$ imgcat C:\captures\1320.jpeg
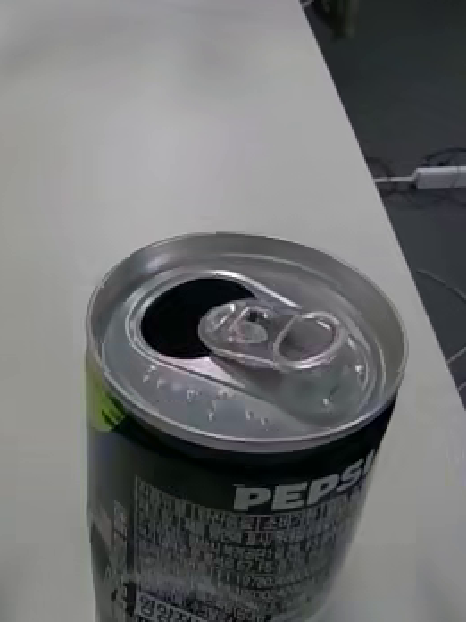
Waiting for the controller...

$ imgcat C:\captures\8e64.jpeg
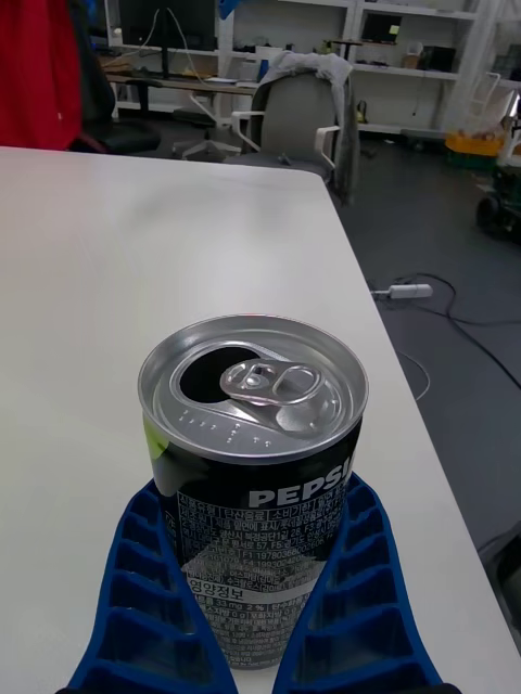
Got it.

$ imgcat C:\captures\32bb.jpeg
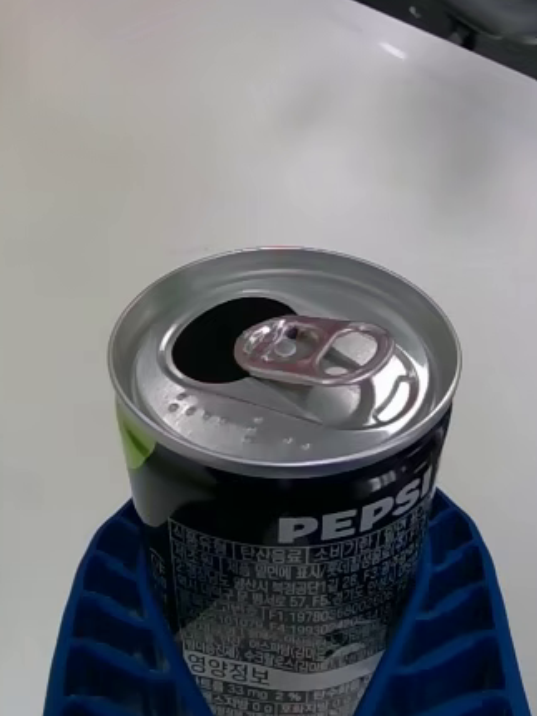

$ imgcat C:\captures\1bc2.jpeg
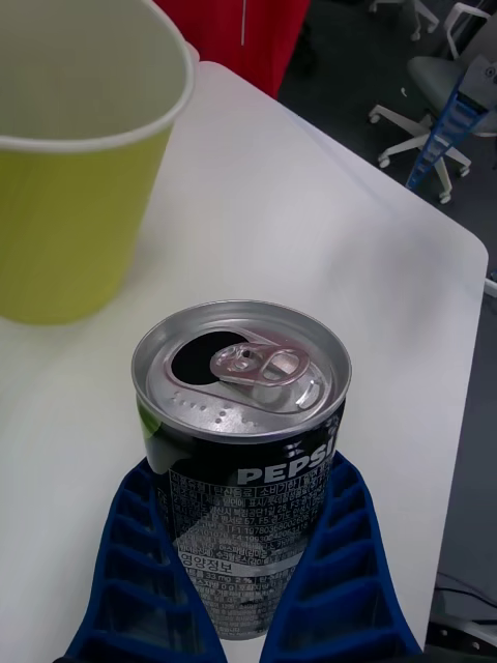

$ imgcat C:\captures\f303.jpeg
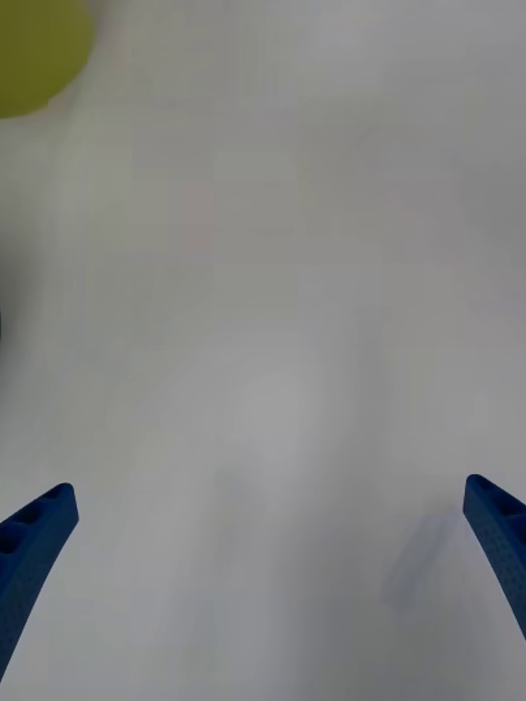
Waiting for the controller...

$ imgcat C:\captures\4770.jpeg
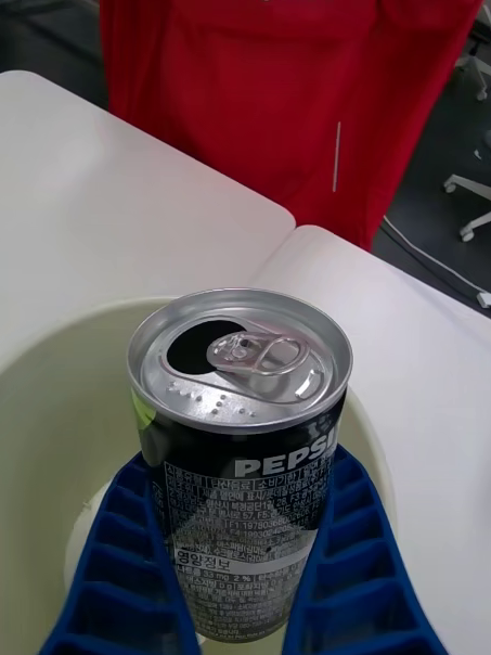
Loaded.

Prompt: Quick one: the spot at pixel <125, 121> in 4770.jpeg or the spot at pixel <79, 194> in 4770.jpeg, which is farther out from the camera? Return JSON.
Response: {"value": "spot at pixel <125, 121> in 4770.jpeg"}

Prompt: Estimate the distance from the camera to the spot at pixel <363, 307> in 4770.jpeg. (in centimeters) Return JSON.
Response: {"value_cm": 59.1}

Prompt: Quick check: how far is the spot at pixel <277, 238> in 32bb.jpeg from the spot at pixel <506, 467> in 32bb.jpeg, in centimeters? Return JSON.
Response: {"value_cm": 18.6}

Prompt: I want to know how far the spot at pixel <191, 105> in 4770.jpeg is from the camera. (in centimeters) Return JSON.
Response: {"value_cm": 68.9}

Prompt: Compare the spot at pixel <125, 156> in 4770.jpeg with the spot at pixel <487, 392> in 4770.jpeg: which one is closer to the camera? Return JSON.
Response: {"value": "spot at pixel <487, 392> in 4770.jpeg"}

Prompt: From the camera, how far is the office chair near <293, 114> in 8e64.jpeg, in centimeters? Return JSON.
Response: {"value_cm": 225.2}

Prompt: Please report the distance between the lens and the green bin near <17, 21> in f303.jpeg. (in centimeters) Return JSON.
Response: {"value_cm": 37.4}

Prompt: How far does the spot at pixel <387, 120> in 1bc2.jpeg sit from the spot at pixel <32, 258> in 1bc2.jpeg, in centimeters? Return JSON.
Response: {"value_cm": 262.5}

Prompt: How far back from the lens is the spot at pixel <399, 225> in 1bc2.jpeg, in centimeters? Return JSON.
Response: {"value_cm": 65.1}

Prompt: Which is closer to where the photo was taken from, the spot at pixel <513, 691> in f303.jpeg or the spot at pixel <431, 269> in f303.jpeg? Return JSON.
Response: {"value": "spot at pixel <513, 691> in f303.jpeg"}

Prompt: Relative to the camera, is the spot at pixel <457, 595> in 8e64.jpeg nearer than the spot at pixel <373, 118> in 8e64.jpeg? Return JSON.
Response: {"value": true}

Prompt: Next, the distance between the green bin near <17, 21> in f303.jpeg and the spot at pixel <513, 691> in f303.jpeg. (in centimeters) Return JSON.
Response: {"value_cm": 55.3}

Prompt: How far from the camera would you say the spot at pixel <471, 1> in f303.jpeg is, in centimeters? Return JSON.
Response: {"value_cm": 43.0}

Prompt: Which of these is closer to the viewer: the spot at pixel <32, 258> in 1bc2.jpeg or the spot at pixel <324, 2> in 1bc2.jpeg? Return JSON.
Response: {"value": "spot at pixel <32, 258> in 1bc2.jpeg"}

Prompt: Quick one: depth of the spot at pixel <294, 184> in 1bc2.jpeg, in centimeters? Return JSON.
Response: {"value_cm": 61.1}

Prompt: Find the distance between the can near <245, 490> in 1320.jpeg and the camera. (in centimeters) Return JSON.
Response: {"value_cm": 10.4}

